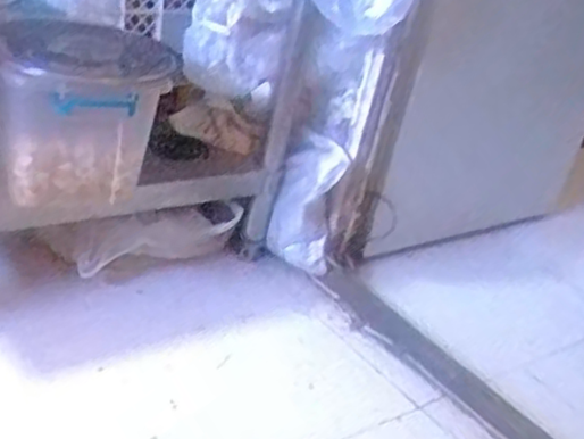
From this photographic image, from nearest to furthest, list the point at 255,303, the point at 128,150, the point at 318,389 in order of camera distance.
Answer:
the point at 128,150, the point at 318,389, the point at 255,303

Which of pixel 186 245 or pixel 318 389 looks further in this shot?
pixel 186 245

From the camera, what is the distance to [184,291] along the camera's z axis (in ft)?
4.83

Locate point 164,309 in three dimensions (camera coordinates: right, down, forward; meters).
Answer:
(-0.232, 0.164, 1.454)

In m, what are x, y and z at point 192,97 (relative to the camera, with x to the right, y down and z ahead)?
(-0.189, -0.233, 1.511)

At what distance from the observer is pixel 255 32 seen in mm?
1477

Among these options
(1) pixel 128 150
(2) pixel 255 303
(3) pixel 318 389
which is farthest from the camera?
(2) pixel 255 303

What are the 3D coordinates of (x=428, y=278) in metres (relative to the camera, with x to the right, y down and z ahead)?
(0.269, 0.115, 1.627)

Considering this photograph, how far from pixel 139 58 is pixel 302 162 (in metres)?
0.36

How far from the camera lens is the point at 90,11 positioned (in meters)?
1.47

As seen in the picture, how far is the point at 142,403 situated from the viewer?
1374 millimetres

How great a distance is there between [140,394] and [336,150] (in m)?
0.56

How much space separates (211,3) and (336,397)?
71.7 cm

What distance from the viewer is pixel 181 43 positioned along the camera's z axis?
142.6 cm

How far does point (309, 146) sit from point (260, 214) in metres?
0.16

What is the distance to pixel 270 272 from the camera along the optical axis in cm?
149.5

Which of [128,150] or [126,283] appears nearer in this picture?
[128,150]

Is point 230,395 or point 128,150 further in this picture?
point 230,395

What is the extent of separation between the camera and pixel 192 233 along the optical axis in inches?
59.91

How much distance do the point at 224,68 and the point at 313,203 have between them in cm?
29.8

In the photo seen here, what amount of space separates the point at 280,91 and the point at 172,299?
432 millimetres

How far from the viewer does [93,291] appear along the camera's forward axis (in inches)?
57.20

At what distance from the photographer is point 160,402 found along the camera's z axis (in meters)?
1.38
